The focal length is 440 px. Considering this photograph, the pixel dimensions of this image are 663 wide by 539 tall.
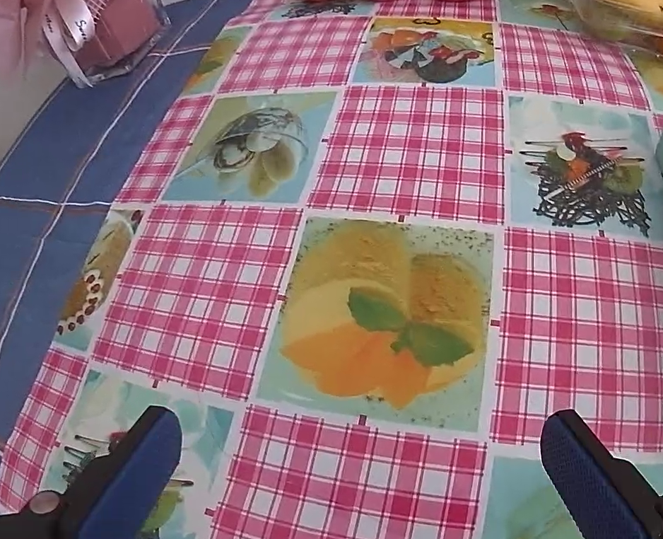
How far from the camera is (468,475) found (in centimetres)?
17.5

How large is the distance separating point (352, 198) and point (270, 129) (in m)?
0.101

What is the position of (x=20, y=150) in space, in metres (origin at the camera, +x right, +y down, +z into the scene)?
(-0.389, -0.150, 0.426)

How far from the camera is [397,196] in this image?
0.263m

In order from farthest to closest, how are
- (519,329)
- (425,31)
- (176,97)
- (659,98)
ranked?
1. (176,97)
2. (425,31)
3. (659,98)
4. (519,329)

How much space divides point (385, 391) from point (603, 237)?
15.6cm

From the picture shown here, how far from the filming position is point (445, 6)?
1.243ft

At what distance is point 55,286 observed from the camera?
0.292 metres

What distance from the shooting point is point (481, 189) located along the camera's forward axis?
0.254 meters

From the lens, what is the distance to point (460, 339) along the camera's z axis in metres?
0.211

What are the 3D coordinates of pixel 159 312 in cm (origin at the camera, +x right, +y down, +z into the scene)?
(-10.8, 2.6, 25.7)

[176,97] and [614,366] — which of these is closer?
[614,366]

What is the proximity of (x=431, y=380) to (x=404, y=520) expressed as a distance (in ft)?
0.229

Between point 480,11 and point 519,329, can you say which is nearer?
point 519,329

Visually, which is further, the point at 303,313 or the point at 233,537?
the point at 303,313

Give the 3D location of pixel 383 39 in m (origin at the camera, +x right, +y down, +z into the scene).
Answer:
(0.044, -0.206, 0.348)

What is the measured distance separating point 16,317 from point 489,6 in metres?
0.530

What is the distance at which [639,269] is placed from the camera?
0.204 metres

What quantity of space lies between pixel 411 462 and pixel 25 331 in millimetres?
297

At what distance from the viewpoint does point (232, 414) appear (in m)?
0.215

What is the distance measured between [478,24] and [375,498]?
0.393 metres

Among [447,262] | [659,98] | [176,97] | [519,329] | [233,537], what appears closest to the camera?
[233,537]

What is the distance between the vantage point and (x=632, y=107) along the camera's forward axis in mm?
258
